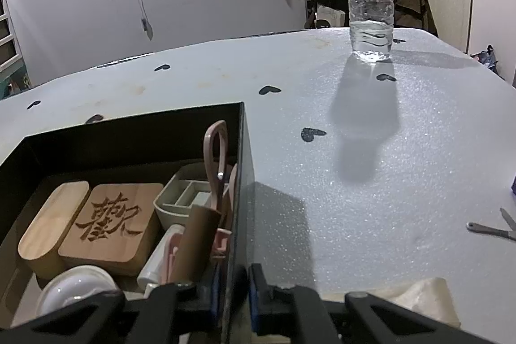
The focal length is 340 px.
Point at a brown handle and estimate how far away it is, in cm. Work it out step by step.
Location: (201, 228)
Edges: (180, 242), (210, 252)
Size in the image = √((210 - 180)² + (252 - 242)²) = 32 px
Actual size ≈ 1.5 cm
Distance from the camera = focal length · actual size / size in the image = 340 · 1.5 / 32 = 15.9 cm
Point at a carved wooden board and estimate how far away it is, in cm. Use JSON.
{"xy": [113, 232], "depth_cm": 20.9}
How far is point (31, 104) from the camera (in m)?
0.520
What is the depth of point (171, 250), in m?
0.177
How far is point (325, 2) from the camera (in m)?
0.978
